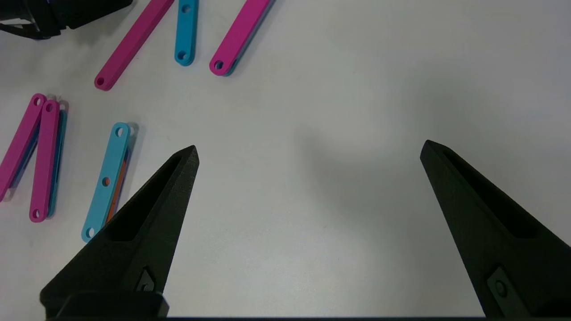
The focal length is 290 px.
Prompt: Not the pixel distance, the real one: how far is pixel [333, 225] from pixel [28, 16] (inches)?
Response: ~13.9 in

Prompt: Not the pixel distance, the real one: how far is pixel [184, 252] from pixel [37, 260] (inches)?
Response: ~6.8 in

Prompt: Not the pixel distance, the real one: how far is pixel [340, 287] from pixel [170, 298] (inches)?
Response: ~5.9 in

Prompt: I'd like to know which is nearer the camera: pixel [170, 298] or pixel [37, 260].
Response: pixel [170, 298]

Prompt: Give the depth of pixel [340, 287] relative to the camera. (Unit: inches)
Response: ~9.0 in

Prompt: Range to pixel [333, 225] (inches)?
Response: ~9.3 in

